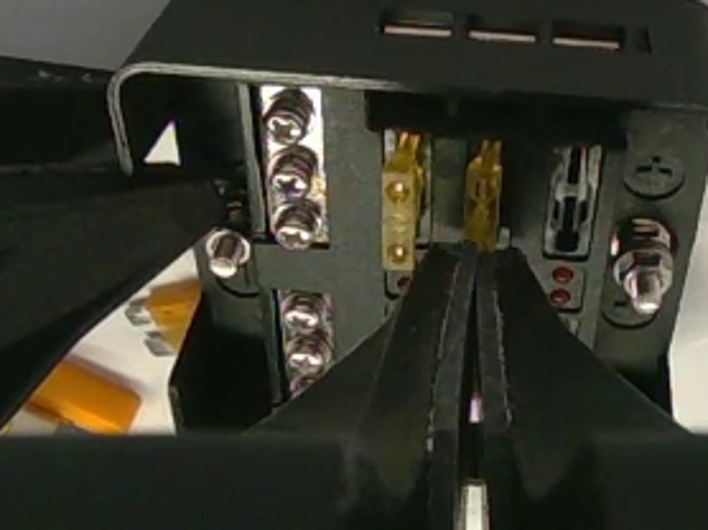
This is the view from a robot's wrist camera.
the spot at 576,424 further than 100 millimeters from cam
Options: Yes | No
No
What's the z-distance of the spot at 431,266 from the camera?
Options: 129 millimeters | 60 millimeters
129 millimeters
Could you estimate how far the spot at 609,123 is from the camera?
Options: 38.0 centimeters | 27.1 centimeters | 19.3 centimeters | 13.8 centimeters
13.8 centimeters
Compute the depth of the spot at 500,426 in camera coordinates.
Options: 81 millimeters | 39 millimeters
81 millimeters
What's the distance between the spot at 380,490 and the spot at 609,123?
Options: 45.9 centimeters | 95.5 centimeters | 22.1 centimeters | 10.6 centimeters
10.6 centimeters
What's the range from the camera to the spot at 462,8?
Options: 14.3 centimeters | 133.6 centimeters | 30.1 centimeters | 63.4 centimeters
14.3 centimeters
